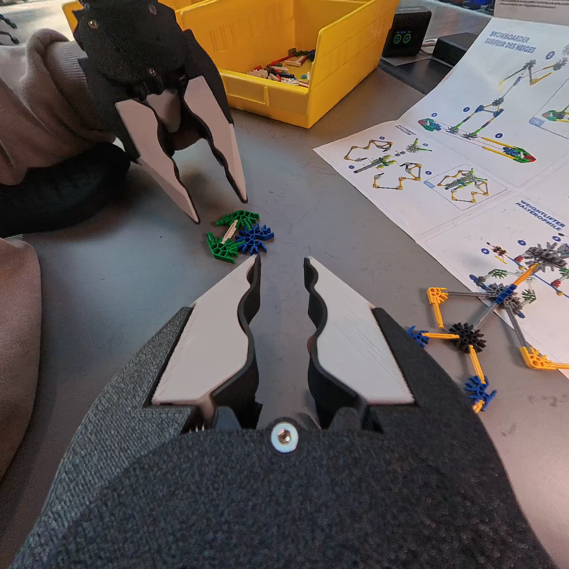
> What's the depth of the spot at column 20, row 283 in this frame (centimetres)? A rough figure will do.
19 centimetres
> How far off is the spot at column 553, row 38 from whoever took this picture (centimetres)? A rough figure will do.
25 centimetres
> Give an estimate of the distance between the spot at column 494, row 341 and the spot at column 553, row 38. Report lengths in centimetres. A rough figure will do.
34 centimetres
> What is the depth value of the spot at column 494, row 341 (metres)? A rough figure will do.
0.18 metres
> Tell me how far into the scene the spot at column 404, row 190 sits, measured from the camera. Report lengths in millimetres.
267 millimetres
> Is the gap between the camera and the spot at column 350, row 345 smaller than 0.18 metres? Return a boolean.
true
